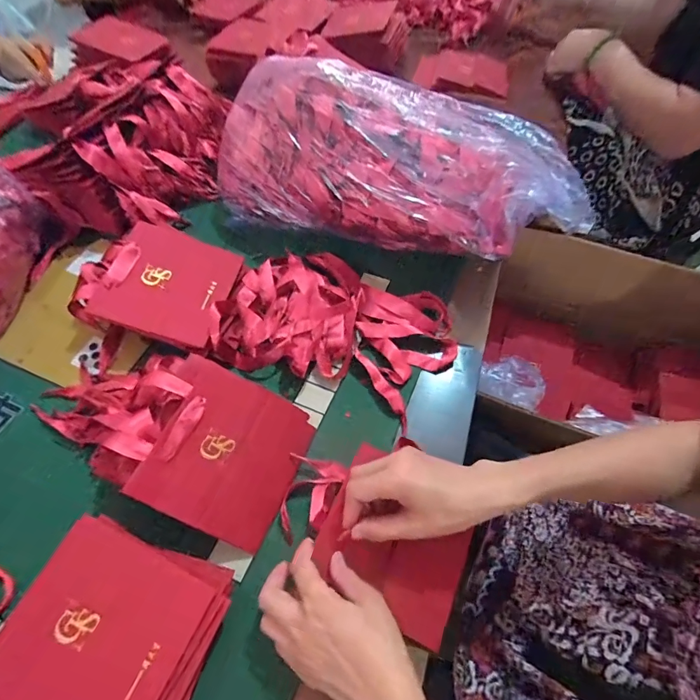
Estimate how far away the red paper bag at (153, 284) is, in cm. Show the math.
Edge pixels: (92, 292), (208, 338)
Real size ≈ 15.4 cm
Size in pixels = √((208 - 92)² + (338 - 292)²) = 125 px
Focal length ≈ 410 px
Depth = focal length × real size / size in pixels = 410 × 15.4 / 125 = 50.5 cm
